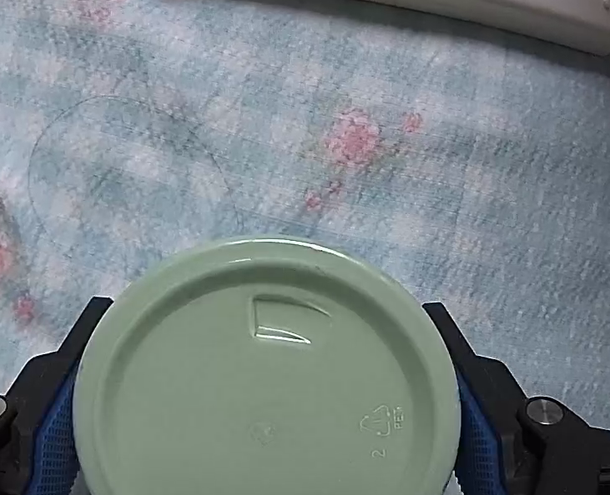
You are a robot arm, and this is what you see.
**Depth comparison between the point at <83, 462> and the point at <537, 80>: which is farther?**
point at <537, 80>

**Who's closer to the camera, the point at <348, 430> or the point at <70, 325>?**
point at <348, 430>

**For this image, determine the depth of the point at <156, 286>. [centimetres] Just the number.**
8.5

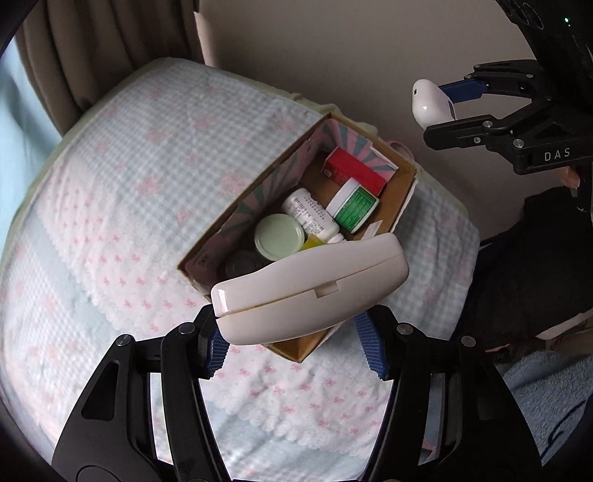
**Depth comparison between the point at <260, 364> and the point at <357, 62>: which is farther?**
point at <357, 62>

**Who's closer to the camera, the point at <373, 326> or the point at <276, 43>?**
point at <373, 326>

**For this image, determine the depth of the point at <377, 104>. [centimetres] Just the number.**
54.4

